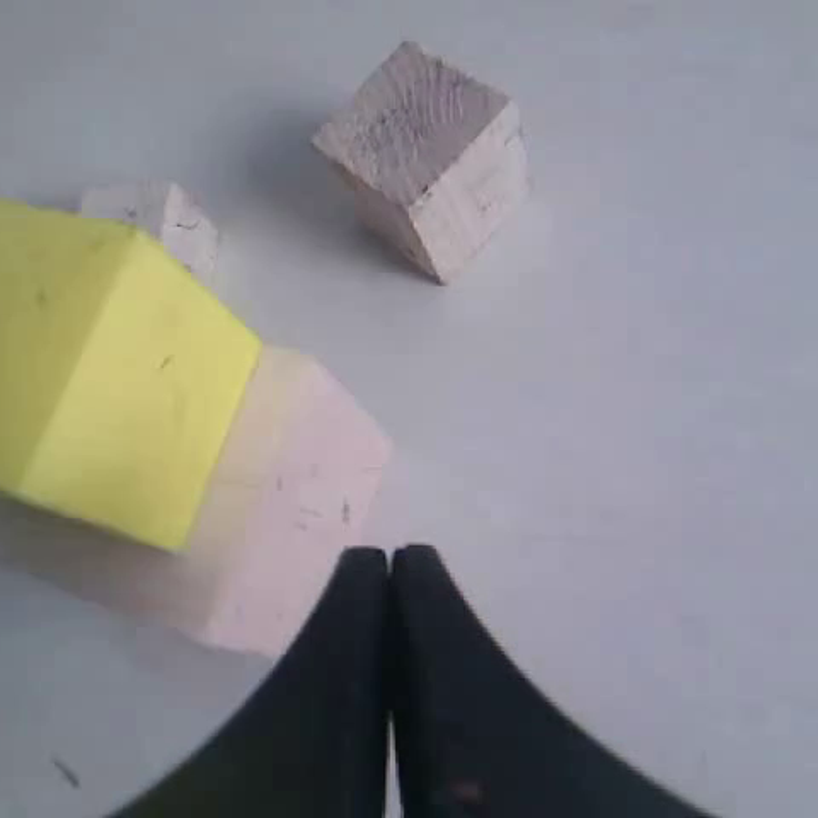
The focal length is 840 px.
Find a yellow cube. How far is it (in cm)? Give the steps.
Location: (38, 357)
Opposite edges: (0, 489), (100, 221)
Apparent size = sqrt((100 - 0)**2 + (489 - 221)**2) = 286 px
Actual size ~ 5.7 cm
Distance = focal length * actual size / apparent size = 840 * 5.7 / 286 = 16.7 cm
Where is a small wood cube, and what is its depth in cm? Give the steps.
Location: (428, 149)
Opposite edges: (358, 92), (504, 219)
Apparent size = sqrt((504 - 358)**2 + (219 - 92)**2) = 194 px
Actual size ~ 6.7 cm
Distance = focal length * actual size / apparent size = 840 * 6.7 / 194 = 29.0 cm
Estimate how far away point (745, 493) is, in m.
0.251
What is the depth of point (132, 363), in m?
0.177
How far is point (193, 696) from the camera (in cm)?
28.2
